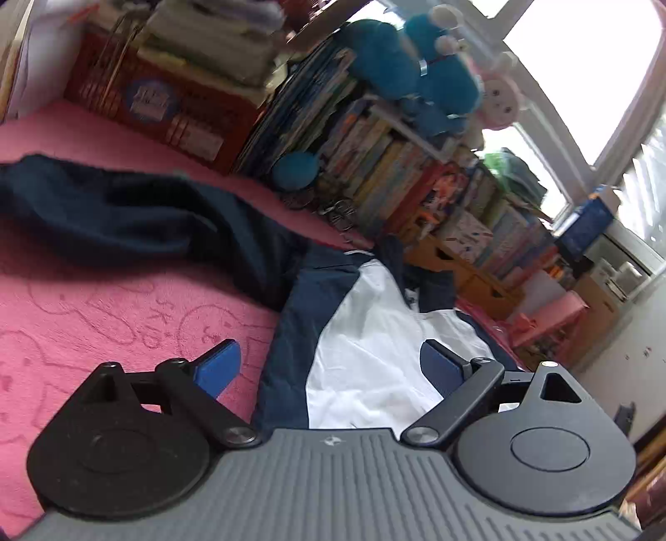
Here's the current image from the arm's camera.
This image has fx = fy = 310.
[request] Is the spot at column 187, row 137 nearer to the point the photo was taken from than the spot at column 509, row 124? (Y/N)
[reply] Y
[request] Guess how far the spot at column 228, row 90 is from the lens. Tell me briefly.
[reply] Maybe 34.6 centimeters.
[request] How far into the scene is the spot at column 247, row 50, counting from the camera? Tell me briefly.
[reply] 33.7 centimeters from the camera.
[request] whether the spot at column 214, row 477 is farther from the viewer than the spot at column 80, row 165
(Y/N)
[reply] N
